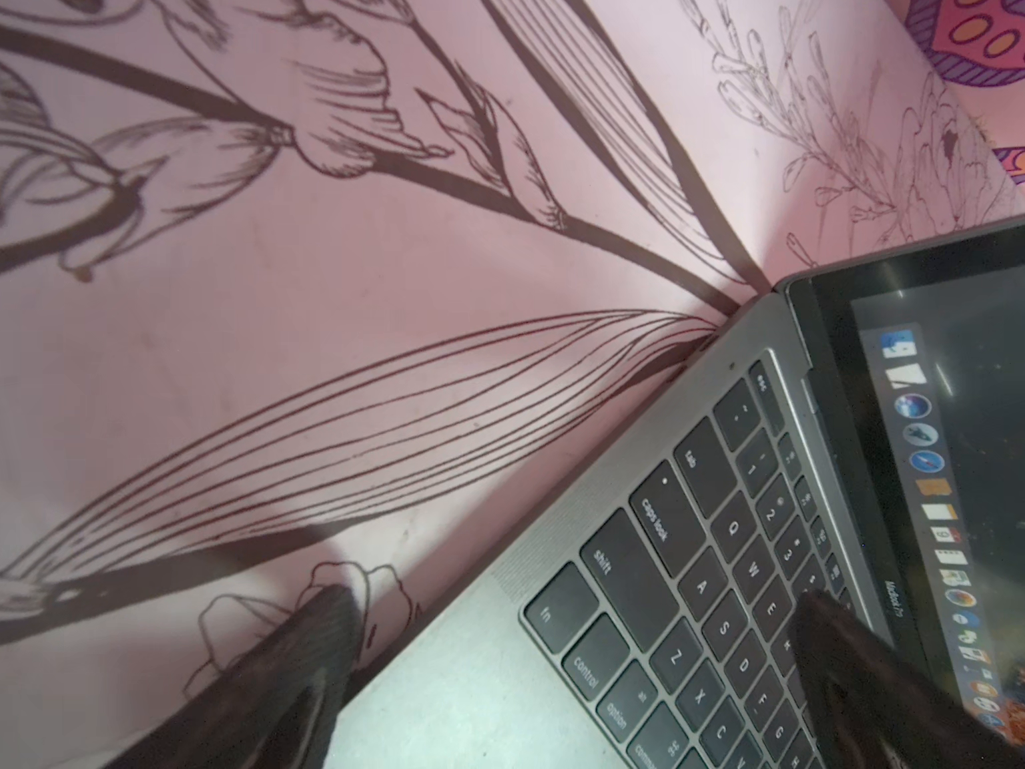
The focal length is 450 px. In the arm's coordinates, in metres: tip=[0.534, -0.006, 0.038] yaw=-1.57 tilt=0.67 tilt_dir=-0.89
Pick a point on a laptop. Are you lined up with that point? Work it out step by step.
Laptop: pixel (947, 439)
Spot straight below the gripper: (540, 576)
Gap right in the image ≈ 0.129 m
Gap up in the image ≈ 0.023 m
Image right, in the arm's axes = (cos(yaw), sin(yaw)) = (cos(-1.57), sin(-1.57)) = (0.001, -1.000)
Image up, in the arm's axes = (-sin(yaw), cos(yaw)) = (1.000, 0.001)
Move = gap right × image right + gap up × image up = 0.129 × (0.001, -1.000) + 0.023 × (1.000, 0.001) = (0.023, -0.129) m
Goal = tip + move = (0.534, -0.006) + (0.023, -0.129) = (0.557, -0.135) m
Distance to move = √(0.023² + (-0.129)²) = 0.131 m
Lined up (within 0.02 m)? 0.131 ≥ 0.02, so no
